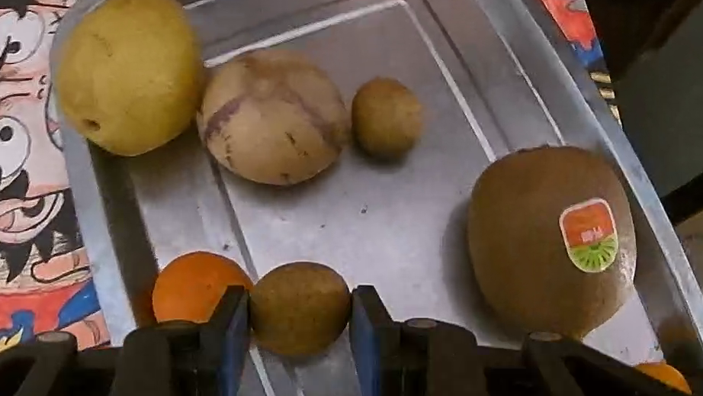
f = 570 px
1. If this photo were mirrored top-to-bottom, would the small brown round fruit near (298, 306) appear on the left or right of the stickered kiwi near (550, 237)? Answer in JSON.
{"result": "left"}
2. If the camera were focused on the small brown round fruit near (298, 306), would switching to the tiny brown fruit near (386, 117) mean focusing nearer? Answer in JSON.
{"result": "no"}
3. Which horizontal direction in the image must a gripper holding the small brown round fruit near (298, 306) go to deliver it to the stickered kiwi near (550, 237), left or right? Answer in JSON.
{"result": "right"}
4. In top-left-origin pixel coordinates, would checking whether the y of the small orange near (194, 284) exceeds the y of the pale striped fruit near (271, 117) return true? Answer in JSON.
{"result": "yes"}
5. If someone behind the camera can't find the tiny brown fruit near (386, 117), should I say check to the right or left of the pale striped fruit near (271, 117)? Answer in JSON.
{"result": "right"}
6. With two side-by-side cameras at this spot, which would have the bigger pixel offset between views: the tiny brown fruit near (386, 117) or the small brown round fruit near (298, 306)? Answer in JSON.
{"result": "the small brown round fruit"}
